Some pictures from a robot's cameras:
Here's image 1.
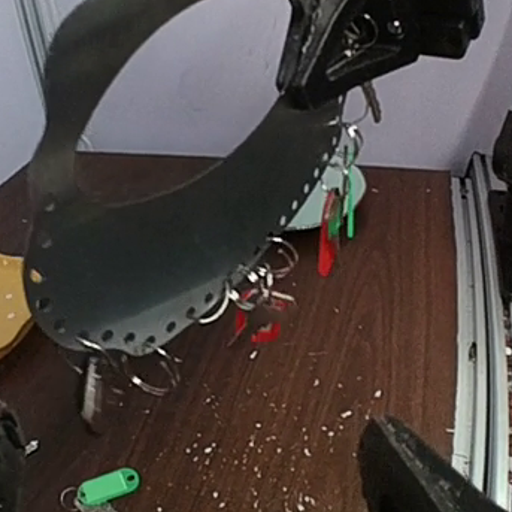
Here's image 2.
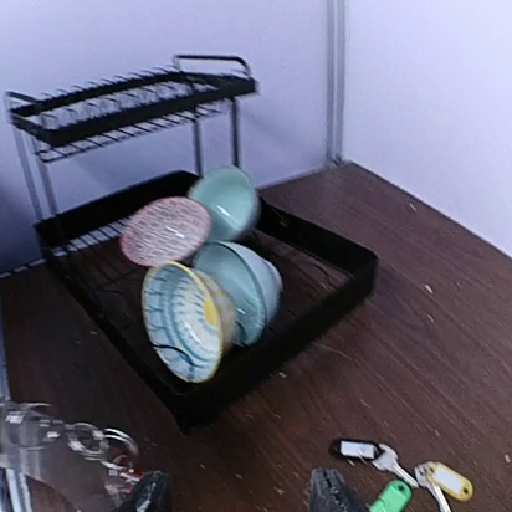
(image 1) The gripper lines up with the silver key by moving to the left.
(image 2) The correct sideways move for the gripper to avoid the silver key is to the left.
